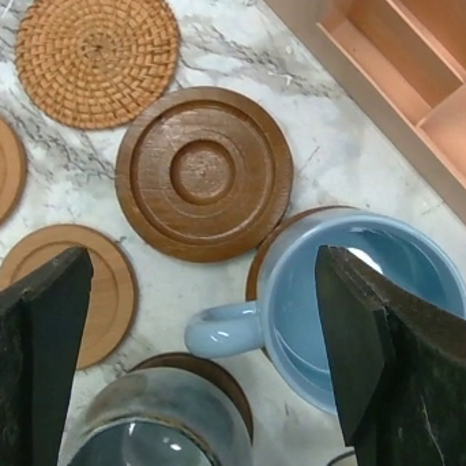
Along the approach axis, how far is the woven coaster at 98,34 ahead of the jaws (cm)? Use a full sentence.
The remaining forward travel before the fingers are even with the woven coaster at 98,34 is 21.9 cm.
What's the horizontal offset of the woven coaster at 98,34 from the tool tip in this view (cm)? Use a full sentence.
I need to move sideways to line up with the woven coaster at 98,34, and the move is 7.3 cm to the left.
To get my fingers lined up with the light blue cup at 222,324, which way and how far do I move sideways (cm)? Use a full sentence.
The left/right displacement of the light blue cup at 222,324 relative to the tool tip is 0.5 cm to the right.
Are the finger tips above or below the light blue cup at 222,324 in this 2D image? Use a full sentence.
The finger tips appear above the light blue cup at 222,324 in the 2D image.
